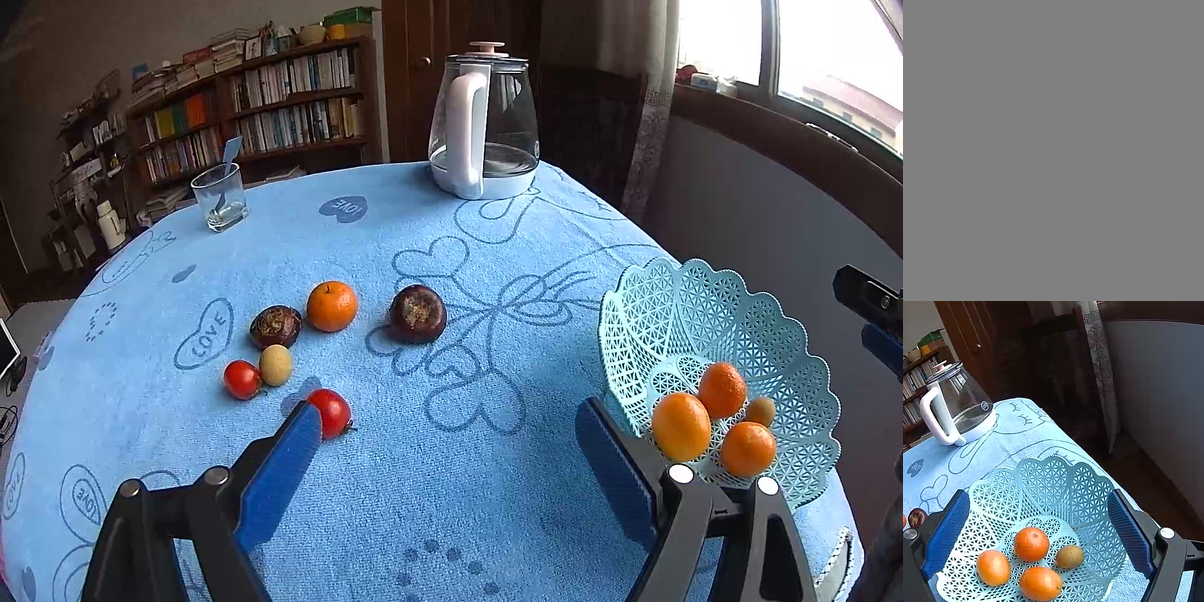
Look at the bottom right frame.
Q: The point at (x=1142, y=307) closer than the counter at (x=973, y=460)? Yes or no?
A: no
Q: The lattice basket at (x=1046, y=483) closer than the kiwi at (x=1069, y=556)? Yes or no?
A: no
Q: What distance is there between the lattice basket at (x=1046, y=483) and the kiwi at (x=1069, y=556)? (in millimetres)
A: Looks like 107 millimetres.
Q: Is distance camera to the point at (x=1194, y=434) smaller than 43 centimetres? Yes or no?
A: no
